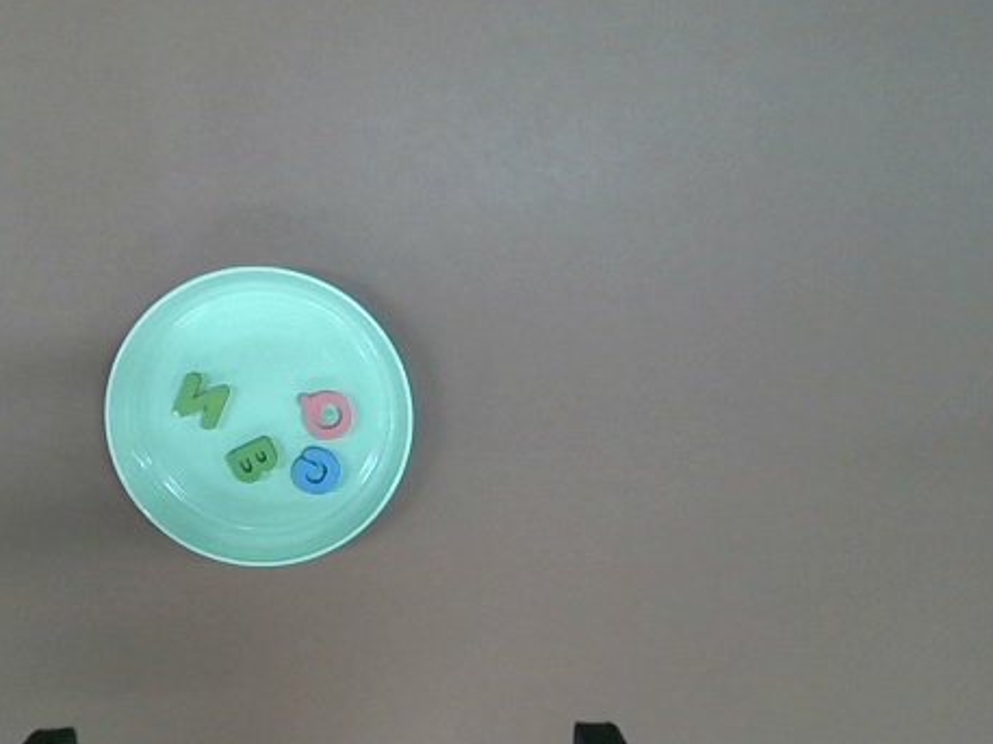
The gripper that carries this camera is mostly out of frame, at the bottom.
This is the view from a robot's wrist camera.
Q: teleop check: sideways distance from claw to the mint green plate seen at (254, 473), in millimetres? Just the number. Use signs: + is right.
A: -71
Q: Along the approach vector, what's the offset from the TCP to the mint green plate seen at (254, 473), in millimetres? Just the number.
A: 404
